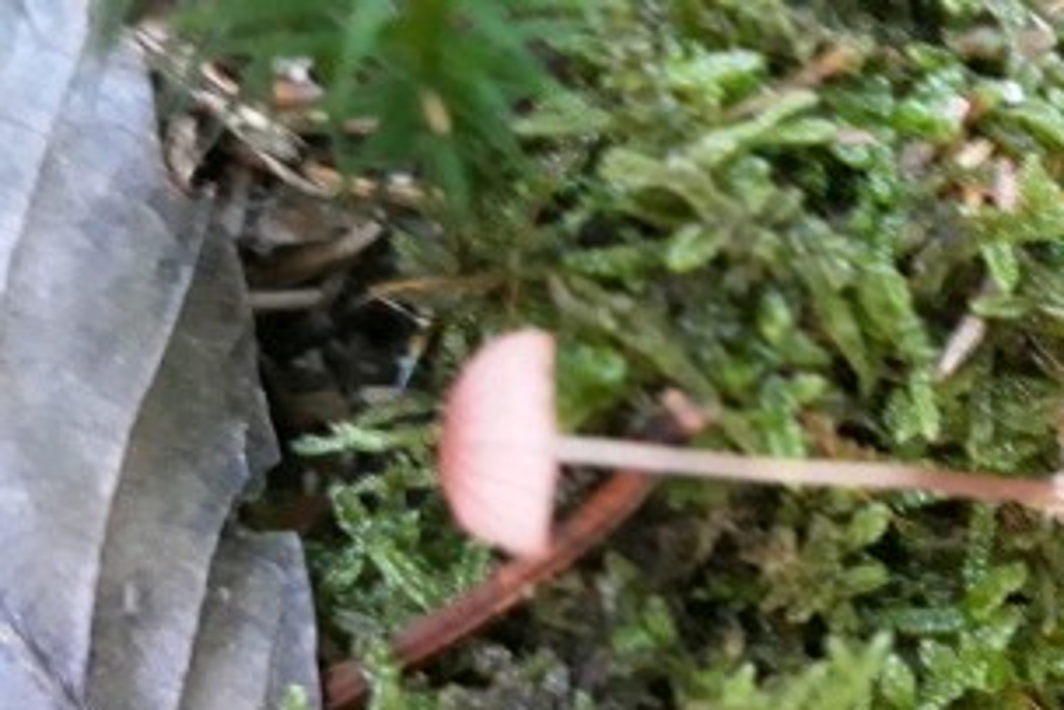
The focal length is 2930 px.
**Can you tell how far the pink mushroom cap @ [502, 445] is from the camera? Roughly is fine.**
roughly 185 millimetres

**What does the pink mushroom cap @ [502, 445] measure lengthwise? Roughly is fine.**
roughly 14 millimetres

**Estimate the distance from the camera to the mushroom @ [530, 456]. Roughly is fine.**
roughly 185 millimetres

